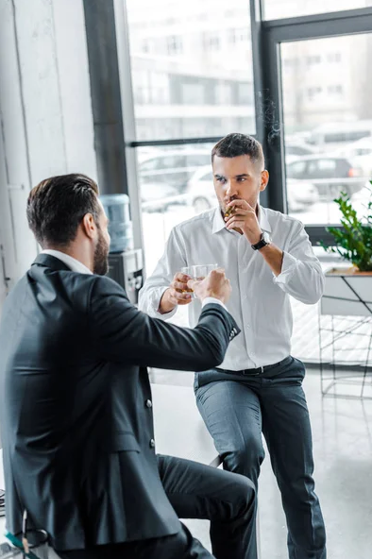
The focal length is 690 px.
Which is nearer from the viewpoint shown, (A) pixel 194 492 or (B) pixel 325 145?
(A) pixel 194 492

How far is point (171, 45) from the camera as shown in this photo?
4338 millimetres

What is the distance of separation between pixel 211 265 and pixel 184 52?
8.74ft

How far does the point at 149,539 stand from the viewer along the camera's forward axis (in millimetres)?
1508

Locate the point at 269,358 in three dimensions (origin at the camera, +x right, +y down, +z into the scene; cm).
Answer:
(29, 27, 236)

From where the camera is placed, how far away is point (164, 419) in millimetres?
2171

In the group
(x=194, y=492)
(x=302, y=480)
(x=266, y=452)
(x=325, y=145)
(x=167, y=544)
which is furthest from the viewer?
(x=325, y=145)

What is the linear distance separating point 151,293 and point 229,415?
20.1 inches

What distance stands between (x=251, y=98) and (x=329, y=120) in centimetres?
48

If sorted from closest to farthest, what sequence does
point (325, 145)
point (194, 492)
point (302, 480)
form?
point (194, 492) < point (302, 480) < point (325, 145)

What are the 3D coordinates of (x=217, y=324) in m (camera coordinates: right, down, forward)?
(0.08, 0.11, 1.70)

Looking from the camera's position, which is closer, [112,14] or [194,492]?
[194,492]

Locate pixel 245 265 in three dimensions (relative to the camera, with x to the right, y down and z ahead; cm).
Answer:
(21, -5, 244)

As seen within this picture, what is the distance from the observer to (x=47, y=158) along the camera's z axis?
4.51m

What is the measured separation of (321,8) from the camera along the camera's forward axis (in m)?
3.91

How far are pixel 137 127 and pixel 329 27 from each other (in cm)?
136

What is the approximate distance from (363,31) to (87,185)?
2.73 meters

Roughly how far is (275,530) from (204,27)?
2.95m

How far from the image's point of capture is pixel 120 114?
14.3ft

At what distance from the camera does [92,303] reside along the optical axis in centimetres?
149

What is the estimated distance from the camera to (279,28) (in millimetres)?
4021

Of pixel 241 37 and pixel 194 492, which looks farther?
pixel 241 37

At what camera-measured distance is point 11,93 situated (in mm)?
4550
